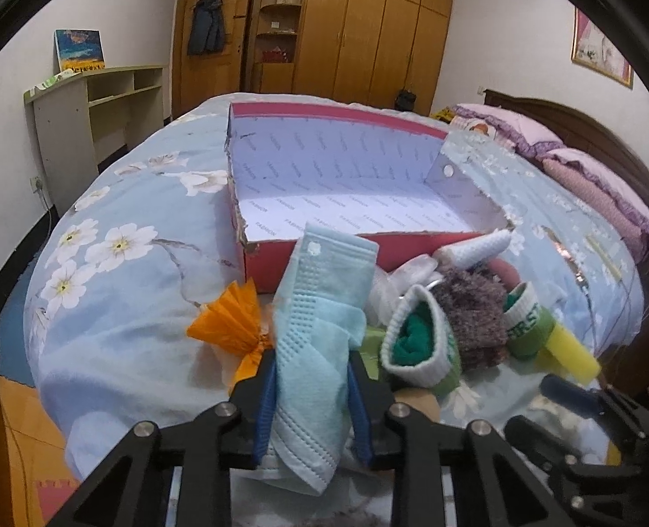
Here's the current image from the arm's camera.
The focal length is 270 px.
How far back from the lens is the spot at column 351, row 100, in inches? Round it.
101 in
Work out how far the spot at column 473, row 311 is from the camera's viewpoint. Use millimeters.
164 mm
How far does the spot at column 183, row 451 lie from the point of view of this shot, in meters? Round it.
0.06 m
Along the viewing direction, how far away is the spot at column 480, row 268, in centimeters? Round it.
21 cm
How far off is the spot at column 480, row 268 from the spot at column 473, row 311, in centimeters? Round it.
6 cm
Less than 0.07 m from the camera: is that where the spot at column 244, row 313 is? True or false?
False
